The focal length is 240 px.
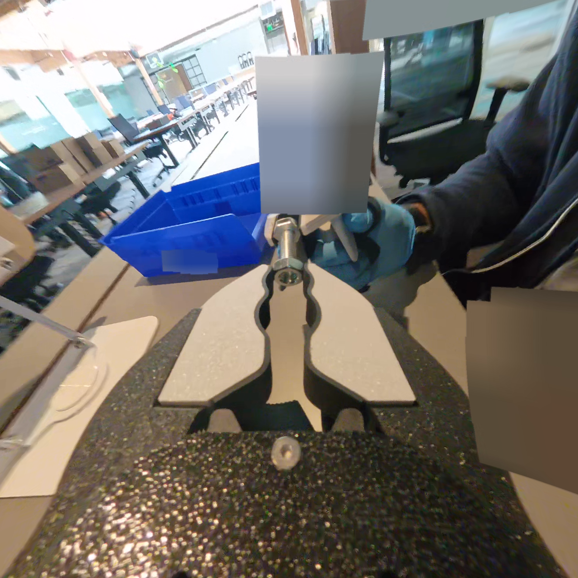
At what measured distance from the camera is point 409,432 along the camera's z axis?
2.19 inches

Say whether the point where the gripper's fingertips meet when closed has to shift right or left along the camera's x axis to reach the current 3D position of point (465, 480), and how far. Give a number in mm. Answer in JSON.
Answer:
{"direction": "right", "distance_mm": 36}

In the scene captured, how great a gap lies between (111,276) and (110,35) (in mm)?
6832

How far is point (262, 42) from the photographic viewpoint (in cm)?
499.6

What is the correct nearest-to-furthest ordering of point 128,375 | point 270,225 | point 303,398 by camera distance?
point 128,375 < point 270,225 < point 303,398

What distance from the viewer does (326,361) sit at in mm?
73

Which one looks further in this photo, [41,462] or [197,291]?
[197,291]

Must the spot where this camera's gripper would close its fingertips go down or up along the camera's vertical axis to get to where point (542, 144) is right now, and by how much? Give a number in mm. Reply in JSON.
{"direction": "up", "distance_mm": 148}

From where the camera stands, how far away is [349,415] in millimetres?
58

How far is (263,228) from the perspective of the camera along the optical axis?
0.410 m

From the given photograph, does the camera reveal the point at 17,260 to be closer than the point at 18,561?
No

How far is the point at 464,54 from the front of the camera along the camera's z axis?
1.201 metres

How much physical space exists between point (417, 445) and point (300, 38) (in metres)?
6.453

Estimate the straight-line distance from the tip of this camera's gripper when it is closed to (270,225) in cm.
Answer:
4.5

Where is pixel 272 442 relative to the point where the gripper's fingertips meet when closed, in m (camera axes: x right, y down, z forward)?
(-0.003, 0.043, -0.092)

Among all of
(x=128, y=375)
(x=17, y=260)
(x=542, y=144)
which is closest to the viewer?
(x=128, y=375)

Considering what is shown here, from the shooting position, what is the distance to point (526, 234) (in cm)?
25.5

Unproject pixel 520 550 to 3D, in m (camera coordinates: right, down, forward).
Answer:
(0.038, 0.043, 0.040)

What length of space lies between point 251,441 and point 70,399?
39.6 cm

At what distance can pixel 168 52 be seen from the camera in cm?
497.9

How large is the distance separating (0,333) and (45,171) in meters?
1.342

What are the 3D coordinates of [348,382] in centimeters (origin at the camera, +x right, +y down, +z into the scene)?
(1.6, 2.6, 6.7)

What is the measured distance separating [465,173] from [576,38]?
0.448 feet

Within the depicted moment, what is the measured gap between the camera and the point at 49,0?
3824mm

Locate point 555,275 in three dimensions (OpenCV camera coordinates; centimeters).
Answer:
(24.6, -1.2, 22.4)

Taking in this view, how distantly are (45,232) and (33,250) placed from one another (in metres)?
1.809

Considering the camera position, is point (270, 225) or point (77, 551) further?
point (270, 225)
